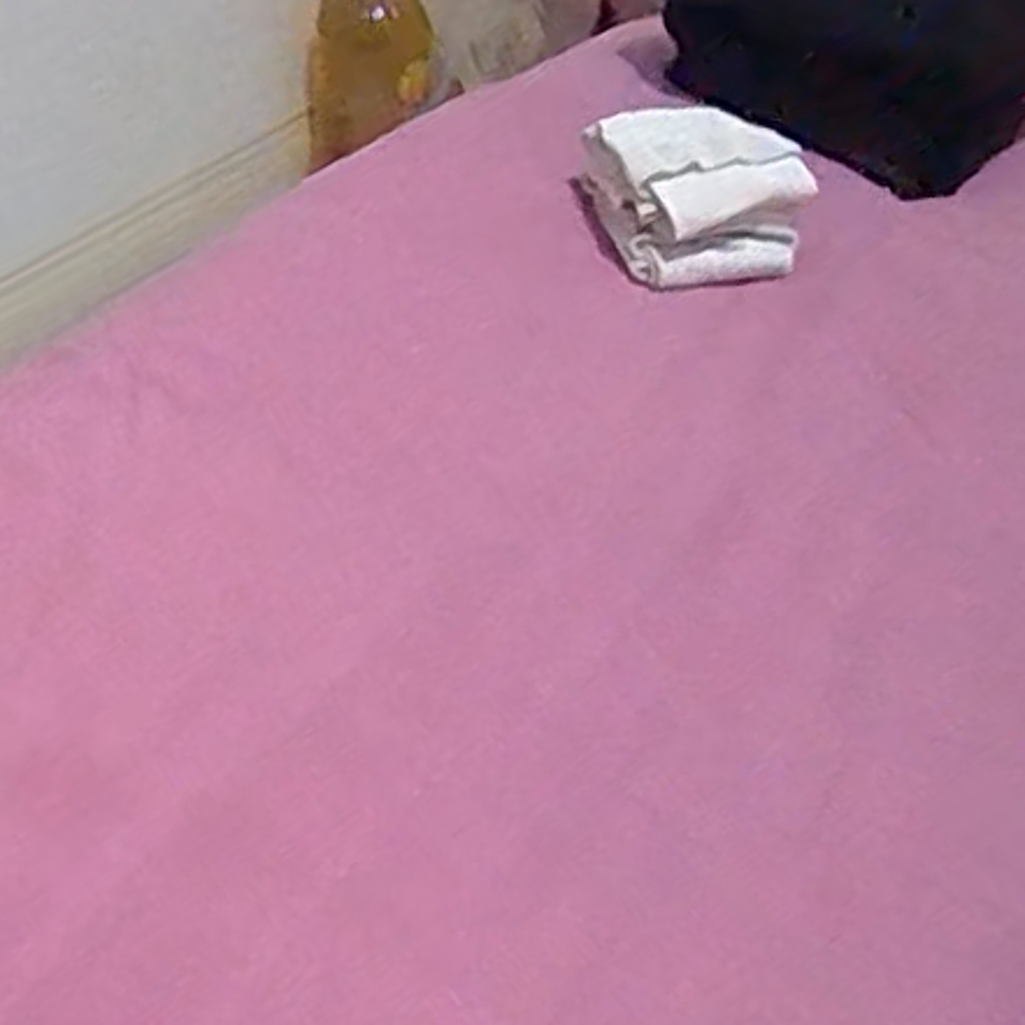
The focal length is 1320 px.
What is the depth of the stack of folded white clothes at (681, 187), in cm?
74.8
